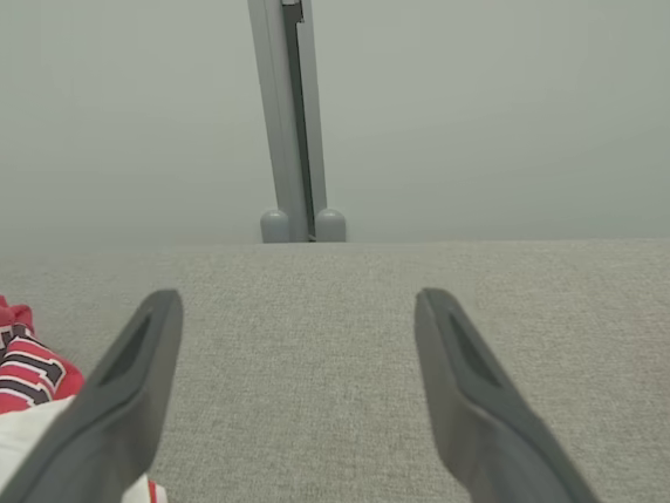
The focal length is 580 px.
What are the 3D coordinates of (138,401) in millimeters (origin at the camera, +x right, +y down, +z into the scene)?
(-28, 21, 79)

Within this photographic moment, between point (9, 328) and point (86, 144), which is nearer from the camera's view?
point (9, 328)

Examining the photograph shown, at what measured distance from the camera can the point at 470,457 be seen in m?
0.080

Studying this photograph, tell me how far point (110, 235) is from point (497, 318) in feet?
2.074

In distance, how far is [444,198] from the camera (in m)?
0.730

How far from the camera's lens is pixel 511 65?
642mm

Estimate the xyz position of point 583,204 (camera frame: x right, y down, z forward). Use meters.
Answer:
(0.296, -0.057, 0.715)

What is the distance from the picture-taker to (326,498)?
8.88 inches

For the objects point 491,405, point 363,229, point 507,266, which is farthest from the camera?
point 363,229

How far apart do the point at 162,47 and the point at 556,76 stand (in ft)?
1.472

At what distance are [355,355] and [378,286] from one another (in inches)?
2.84

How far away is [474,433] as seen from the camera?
0.261ft

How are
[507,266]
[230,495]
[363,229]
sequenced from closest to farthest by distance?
[230,495] < [507,266] < [363,229]

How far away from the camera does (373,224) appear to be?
0.757m

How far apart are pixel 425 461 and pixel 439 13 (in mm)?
519

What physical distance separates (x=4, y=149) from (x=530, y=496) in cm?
84.2

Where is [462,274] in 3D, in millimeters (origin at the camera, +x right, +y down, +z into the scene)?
(79, 15, 373)

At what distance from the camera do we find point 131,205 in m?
0.774

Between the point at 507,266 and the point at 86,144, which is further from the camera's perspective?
the point at 86,144

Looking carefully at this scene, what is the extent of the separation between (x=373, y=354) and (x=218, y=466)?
9.9 centimetres

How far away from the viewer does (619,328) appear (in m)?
0.310

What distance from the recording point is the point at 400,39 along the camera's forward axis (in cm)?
64.0

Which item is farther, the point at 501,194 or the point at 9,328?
the point at 501,194
